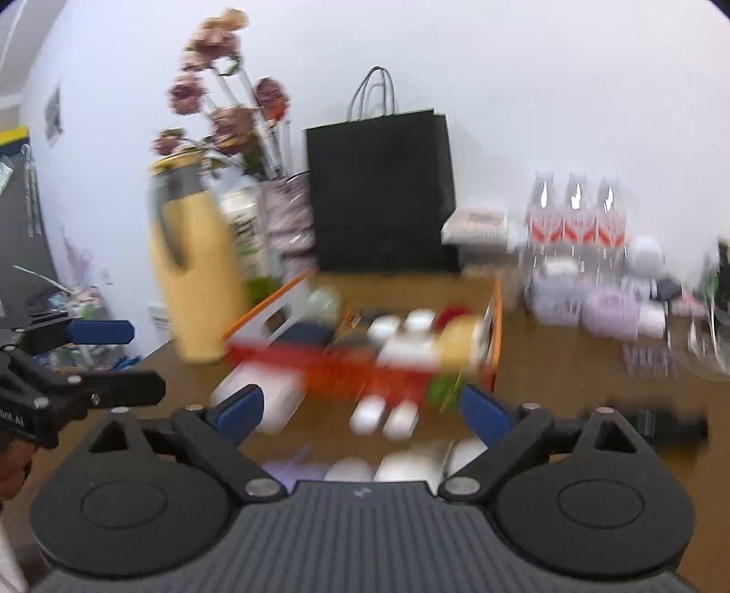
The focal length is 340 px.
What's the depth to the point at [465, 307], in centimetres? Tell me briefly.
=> 49.7 centimetres or so.
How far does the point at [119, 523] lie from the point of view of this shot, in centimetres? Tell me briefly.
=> Roughly 3.6 centimetres.
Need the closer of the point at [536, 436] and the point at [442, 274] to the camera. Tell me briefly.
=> The point at [536, 436] is nearer the lens.
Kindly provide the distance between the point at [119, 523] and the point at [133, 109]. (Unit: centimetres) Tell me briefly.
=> Close to 127.7 centimetres.
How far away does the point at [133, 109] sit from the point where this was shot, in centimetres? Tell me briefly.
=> Around 80.3 centimetres.
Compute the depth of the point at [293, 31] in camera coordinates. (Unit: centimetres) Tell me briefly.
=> Maybe 53.0 centimetres.
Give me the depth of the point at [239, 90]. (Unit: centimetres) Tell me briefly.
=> 62.4 centimetres or so.
